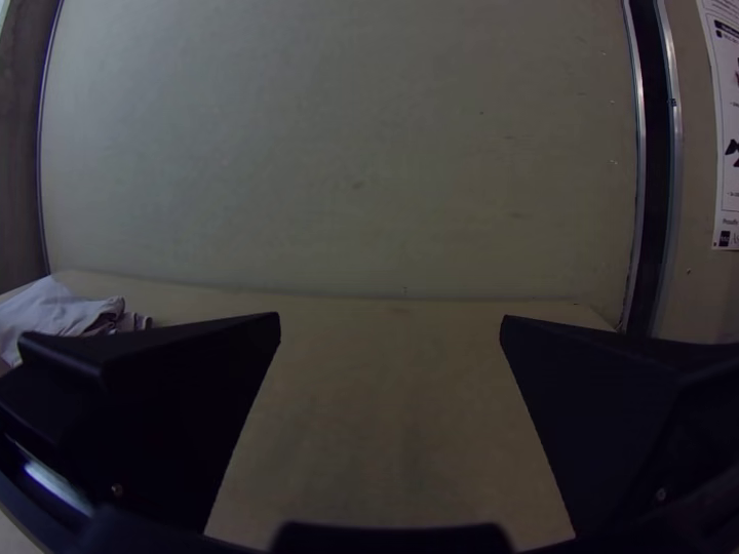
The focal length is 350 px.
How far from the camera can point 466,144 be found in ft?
1.655

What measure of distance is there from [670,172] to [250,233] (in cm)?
77.7

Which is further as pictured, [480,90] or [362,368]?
[480,90]

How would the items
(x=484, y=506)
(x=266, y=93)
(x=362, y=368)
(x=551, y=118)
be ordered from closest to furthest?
(x=484, y=506), (x=362, y=368), (x=551, y=118), (x=266, y=93)

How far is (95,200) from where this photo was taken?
0.654 metres

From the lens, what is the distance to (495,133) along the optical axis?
492 millimetres

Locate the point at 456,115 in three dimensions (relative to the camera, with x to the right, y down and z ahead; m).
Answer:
(0.134, -0.249, 0.494)

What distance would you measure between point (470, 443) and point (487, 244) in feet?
1.174

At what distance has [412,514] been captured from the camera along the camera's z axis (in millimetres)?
194

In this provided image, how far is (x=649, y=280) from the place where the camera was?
1.636 ft

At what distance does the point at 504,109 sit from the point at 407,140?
16.4cm

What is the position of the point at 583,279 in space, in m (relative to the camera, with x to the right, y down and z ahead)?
(0.366, 0.014, 0.529)

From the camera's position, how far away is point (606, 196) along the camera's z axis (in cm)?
48.6

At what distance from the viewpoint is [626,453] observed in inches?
1.91

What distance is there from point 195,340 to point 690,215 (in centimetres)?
75.1

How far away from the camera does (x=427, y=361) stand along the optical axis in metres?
0.387

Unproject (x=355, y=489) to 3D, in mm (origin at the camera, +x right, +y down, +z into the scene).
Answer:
(-12, 152, 217)

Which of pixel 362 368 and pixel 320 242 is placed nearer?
pixel 362 368

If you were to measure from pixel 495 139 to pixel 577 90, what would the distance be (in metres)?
0.176

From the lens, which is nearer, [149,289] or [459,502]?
[459,502]

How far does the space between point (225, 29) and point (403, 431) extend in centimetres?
70.4

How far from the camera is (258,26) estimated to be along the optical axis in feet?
1.630

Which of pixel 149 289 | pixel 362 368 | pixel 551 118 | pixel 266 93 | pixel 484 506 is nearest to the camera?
pixel 484 506
